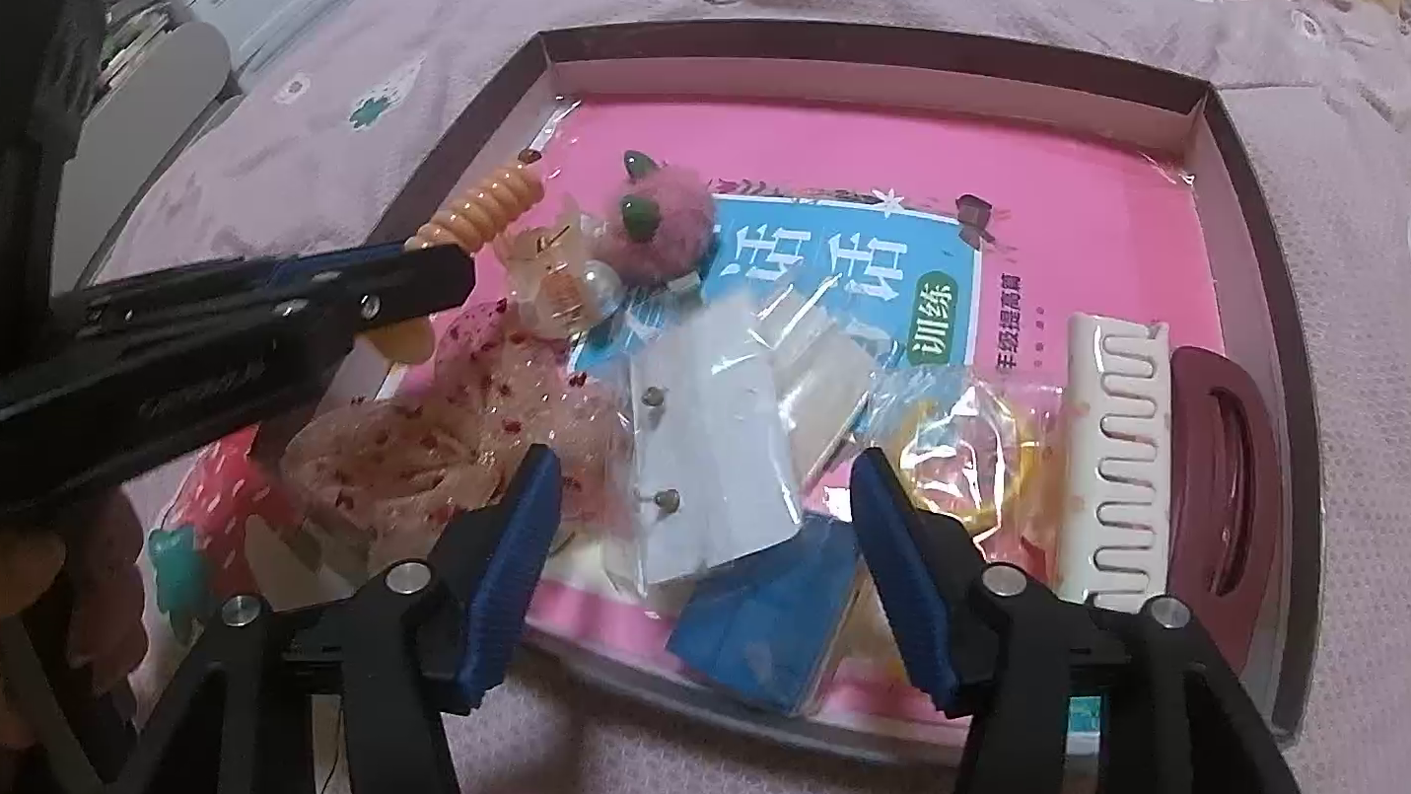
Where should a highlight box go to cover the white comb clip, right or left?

Right.

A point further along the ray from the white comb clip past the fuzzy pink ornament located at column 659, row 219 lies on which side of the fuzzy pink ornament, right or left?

Left.

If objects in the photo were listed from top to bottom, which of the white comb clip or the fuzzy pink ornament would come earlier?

The fuzzy pink ornament.

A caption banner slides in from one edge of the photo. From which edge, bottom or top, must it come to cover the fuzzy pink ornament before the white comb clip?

Top.

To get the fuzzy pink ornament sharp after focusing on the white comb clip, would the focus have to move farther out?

Yes.

